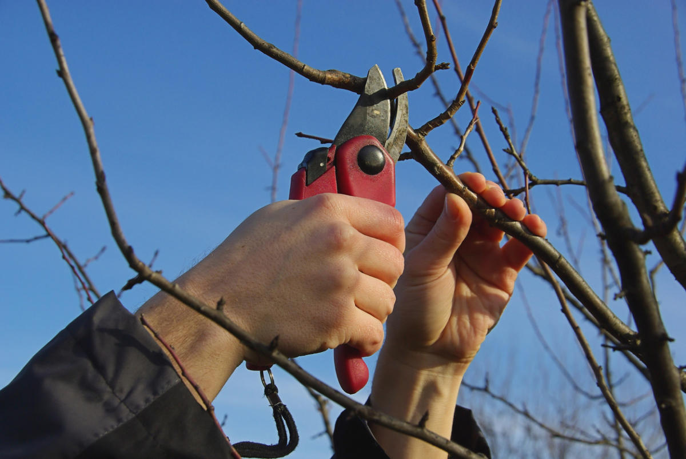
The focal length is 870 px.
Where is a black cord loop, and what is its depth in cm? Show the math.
Position in the image: (281, 427)
Endpoints: (267, 458), (271, 370)
Apparent size = √((271 − 267)² + (458 − 370)²) = 88 px
Physical size ≈ 4.9 cm
Depth = focal length × physical size ÷ apparent size = 870 × 4.9 ÷ 88 = 48.4 cm
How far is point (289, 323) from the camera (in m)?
0.462
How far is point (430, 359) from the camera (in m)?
0.652
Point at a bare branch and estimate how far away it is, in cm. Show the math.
Position in the image: (522, 236)
Endpoints: (407, 139), (635, 339)
Apparent size = √((635 − 407)² + (339 − 139)²) = 303 px
Physical size ≈ 19.5 cm
Depth = focal length × physical size ÷ apparent size = 870 × 19.5 ÷ 303 = 56.0 cm
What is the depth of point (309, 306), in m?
0.466
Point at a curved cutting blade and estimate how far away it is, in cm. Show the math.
Position in the image: (398, 122)
Endpoints: (395, 162), (399, 68)
Apparent size = √((399 − 395)² + (162 − 68)²) = 94 px
Physical size ≈ 6.1 cm
Depth = focal length × physical size ÷ apparent size = 870 × 6.1 ÷ 94 = 56.5 cm
